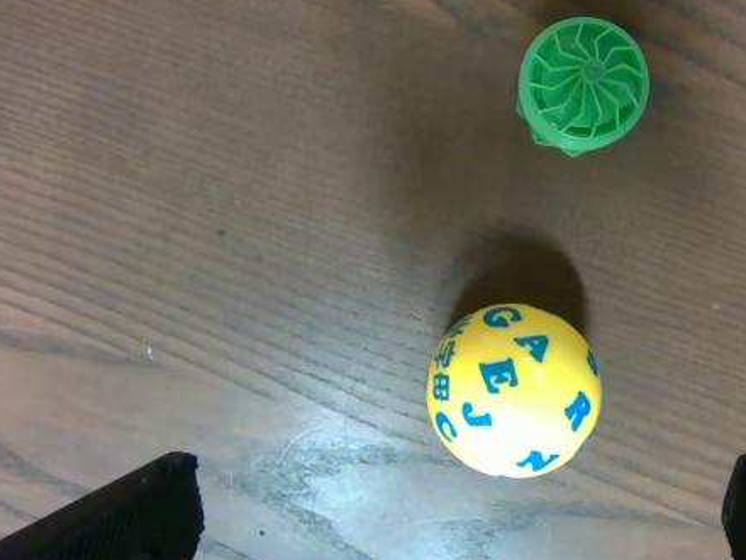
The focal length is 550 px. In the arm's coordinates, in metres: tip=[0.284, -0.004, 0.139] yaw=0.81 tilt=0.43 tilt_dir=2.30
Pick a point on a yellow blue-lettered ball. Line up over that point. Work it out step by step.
Yellow blue-lettered ball: pixel (512, 372)
Where the gripper would land: (441, 378)
Offset right in the image ≈ 0.024 m
Offset up in the image ≈ 0.004 m
Image right, in the arm's axes = (cos(yaw), sin(yaw)) = (cos(0.81), sin(0.81)) = (0.689, 0.724)
Image up, in the arm's axes = (-sin(yaw), cos(yaw)) = (-0.724, 0.689)
Move = offset right × image right + offset up × image up = 0.024 × (0.689, 0.724) + 0.004 × (-0.724, 0.689) = (0.014, 0.020) m
Target = tip + move = (0.284, -0.004) + (0.014, 0.020) = (0.298, 0.016) m
Distance to move = √(0.014² + 0.020²) = 0.024 m
Already lined up (within 0.02 m)? 0.024 ≥ 0.02, so no
